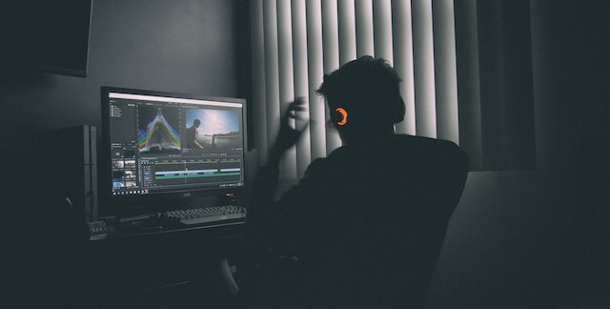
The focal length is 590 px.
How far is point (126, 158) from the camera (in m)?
1.965
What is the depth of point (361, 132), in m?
1.384
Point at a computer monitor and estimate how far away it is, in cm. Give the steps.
Location: (169, 150)
Endpoints: (100, 161), (245, 136)
Size in the image = sqrt((245 - 100)^2 + (161 - 136)^2) = 147 px
Actual size ≈ 51.6 cm
Depth = focal length * actual size / size in the image = 590 * 51.6 / 147 = 207.1 cm
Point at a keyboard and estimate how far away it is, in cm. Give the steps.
Location: (206, 215)
Endpoints: (163, 216), (245, 212)
Size in the image = sqrt((245 - 163)^2 + (216 - 212)^2) = 82 px
Actual size ≈ 27.2 cm
Depth = focal length * actual size / size in the image = 590 * 27.2 / 82 = 195.7 cm
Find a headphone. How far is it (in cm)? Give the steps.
Location: (349, 114)
Endpoints: (331, 117), (405, 109)
Size in the image = sqrt((405 - 331)^2 + (117 - 109)^2) = 74 px
Actual size ≈ 17.6 cm
Depth = focal length * actual size / size in the image = 590 * 17.6 / 74 = 140.3 cm
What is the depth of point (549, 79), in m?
1.865
